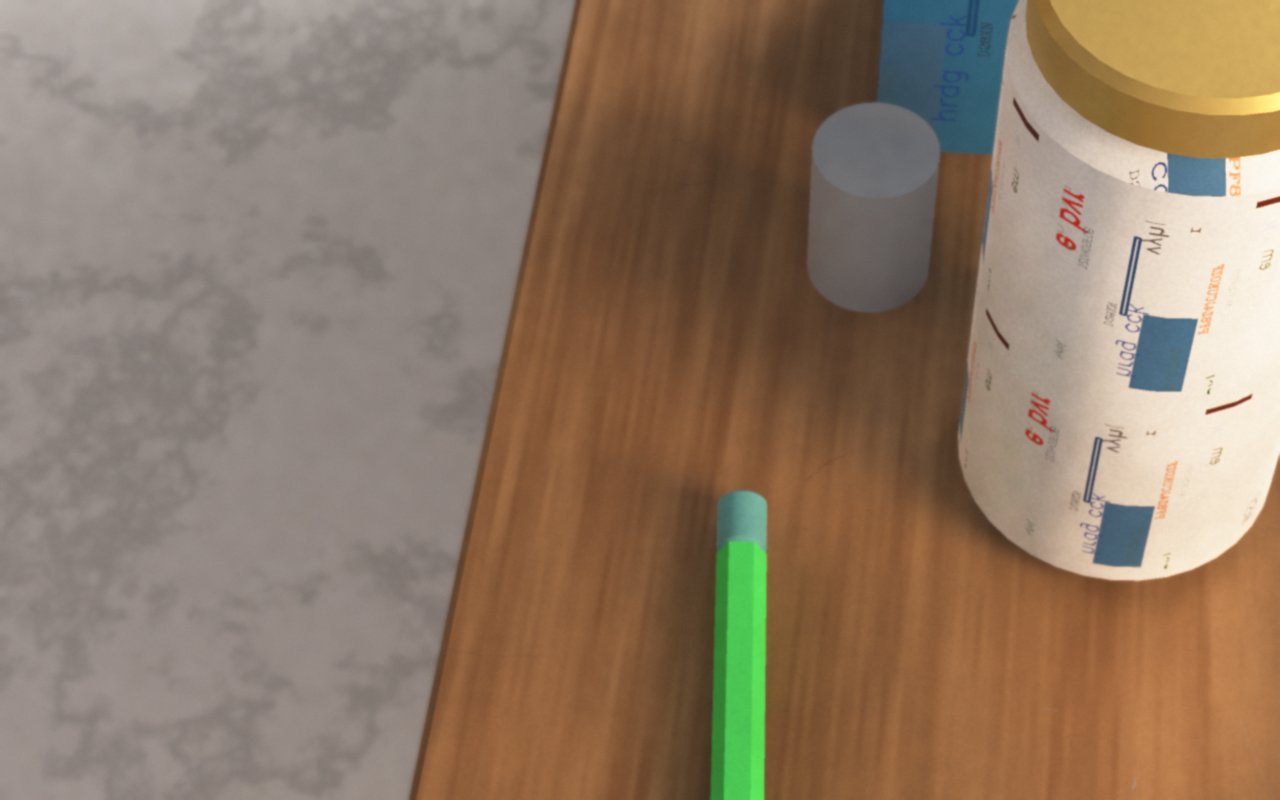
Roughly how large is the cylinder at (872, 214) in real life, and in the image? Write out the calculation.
Physical size ≈ 4.8 cm
Endpoints: (866, 312), (879, 103)
Size in pixels = √((879 − 866)² + (312 − 103)²) = 209 px
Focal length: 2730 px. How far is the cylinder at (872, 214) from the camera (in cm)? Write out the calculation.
Distance = focal length × physical size / size in pixels = 2730 × 4.8 / 209 = 62.7 cm
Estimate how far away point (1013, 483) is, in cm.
56.5
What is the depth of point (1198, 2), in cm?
47.5
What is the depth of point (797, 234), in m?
0.640
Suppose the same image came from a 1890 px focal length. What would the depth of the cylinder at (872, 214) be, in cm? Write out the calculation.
Distance = focal length × physical size / size in pixels = 1890 × 4.8 / 209 = 43.4 cm
